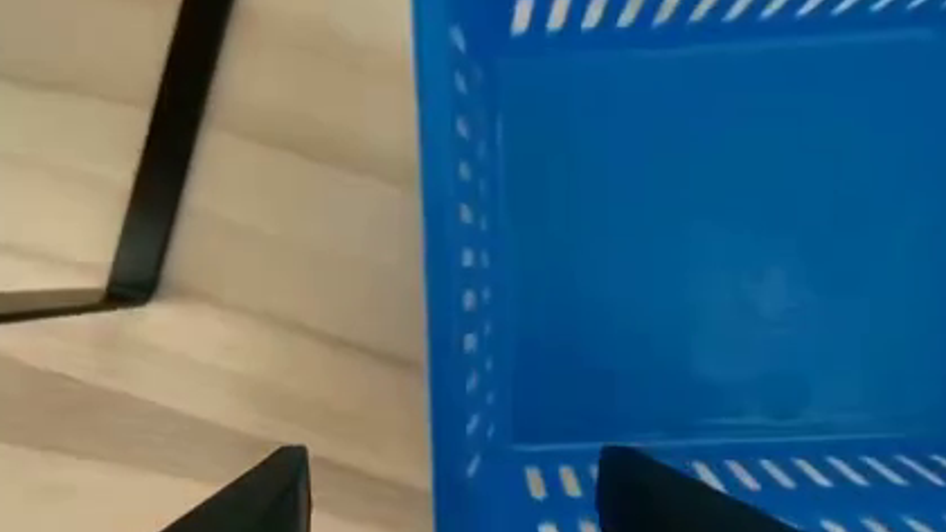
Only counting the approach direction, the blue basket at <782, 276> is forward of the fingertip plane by 6.6 cm.
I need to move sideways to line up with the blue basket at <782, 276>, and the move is 7.8 cm to the right.
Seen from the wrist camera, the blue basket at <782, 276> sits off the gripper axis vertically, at 1.3 cm up.
